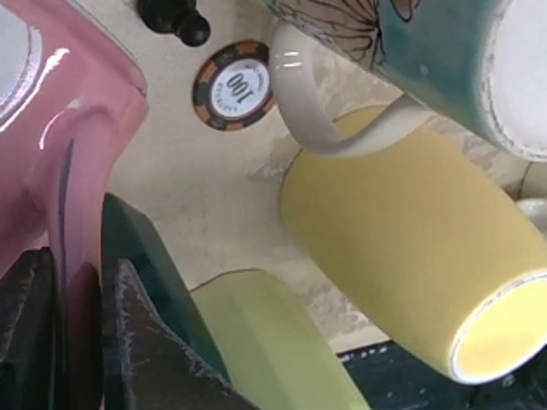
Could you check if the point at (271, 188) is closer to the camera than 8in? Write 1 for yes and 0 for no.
0
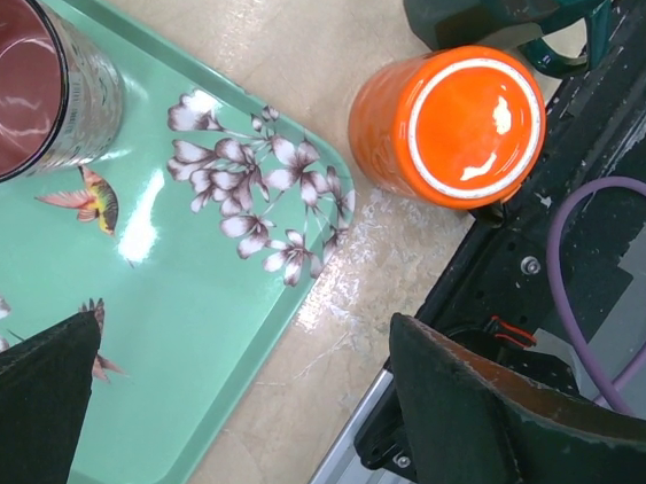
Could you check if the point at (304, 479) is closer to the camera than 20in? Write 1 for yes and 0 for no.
1
